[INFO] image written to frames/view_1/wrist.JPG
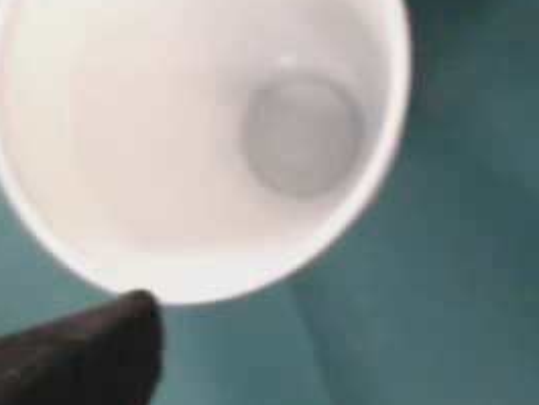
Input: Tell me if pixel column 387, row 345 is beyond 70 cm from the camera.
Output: No.
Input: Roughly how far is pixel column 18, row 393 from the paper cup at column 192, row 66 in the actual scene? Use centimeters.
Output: 20.2
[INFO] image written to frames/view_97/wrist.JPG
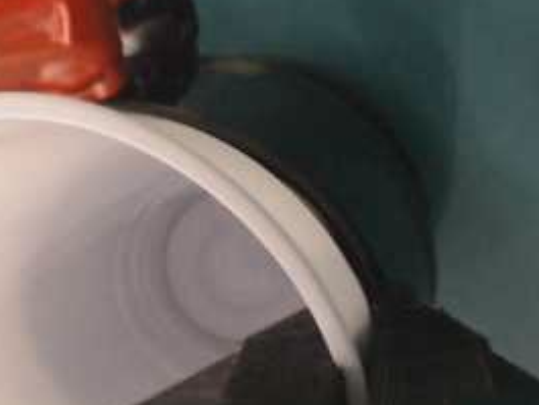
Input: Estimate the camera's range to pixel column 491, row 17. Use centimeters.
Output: 22.1
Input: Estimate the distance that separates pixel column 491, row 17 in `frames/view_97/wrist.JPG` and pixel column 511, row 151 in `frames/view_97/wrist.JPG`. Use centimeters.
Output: 2.4
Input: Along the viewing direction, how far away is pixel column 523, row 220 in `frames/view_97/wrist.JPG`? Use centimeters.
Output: 22.8
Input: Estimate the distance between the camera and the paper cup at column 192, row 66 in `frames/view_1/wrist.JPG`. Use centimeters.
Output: 28.8
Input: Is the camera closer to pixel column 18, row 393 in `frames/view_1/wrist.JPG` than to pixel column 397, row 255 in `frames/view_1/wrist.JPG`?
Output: Yes.
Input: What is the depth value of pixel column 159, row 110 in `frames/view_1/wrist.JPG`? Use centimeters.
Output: 28.3
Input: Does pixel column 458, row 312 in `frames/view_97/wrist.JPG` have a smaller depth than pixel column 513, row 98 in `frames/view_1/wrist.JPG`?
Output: Yes.
